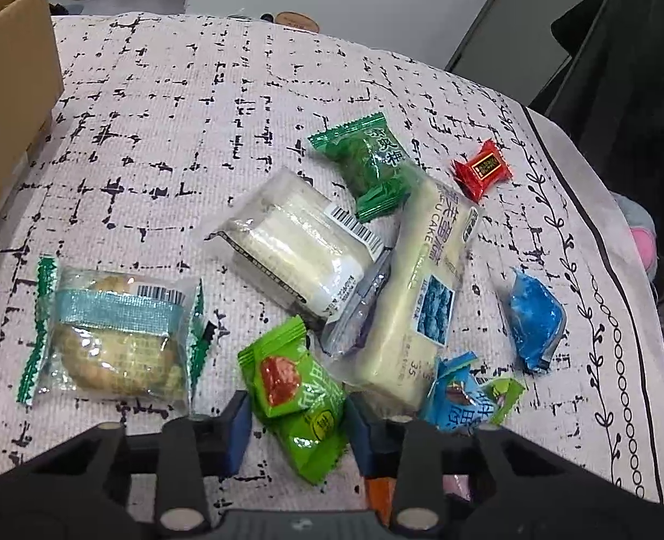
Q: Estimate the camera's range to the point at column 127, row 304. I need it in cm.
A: About 14.0 cm.
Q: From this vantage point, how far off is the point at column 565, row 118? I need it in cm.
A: About 37.7 cm.
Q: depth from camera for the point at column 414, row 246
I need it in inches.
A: About 7.4 in.
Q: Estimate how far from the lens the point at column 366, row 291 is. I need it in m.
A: About 0.179 m.
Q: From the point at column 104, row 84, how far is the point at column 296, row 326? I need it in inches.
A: About 8.8 in.
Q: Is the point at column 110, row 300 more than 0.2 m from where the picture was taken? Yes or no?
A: No.
